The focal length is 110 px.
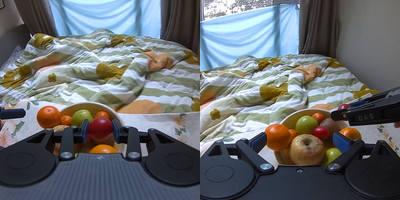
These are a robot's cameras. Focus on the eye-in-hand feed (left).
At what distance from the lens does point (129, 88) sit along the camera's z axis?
0.495 metres

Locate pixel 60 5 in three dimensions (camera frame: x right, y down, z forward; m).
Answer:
(-0.476, -1.141, 0.974)

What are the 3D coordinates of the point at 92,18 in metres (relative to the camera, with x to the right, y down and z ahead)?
(-0.084, -0.936, 1.082)

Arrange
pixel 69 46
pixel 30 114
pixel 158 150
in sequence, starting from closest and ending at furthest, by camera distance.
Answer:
pixel 158 150
pixel 30 114
pixel 69 46

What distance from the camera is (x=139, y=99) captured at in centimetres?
49.5

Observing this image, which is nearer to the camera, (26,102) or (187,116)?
(187,116)

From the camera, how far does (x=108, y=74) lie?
23.84 inches

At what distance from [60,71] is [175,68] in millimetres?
733

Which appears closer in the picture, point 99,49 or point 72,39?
point 99,49

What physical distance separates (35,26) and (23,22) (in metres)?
0.253

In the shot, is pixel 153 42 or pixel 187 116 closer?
pixel 187 116

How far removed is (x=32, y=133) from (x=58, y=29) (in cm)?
142.9

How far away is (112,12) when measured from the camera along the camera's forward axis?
0.973 m

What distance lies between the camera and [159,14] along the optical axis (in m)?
0.847

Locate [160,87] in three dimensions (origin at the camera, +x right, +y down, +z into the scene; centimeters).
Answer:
(32.0, -6.3, 54.9)

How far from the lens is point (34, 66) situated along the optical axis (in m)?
0.779

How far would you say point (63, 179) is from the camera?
40 mm

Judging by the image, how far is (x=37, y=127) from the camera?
293 millimetres

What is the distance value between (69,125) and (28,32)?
5.289 feet

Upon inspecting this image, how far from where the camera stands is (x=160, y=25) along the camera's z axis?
94.4 cm

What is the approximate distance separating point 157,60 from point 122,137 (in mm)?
699

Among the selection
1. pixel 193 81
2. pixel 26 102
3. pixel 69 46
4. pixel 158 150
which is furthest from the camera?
pixel 69 46

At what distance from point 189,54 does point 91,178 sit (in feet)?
3.340
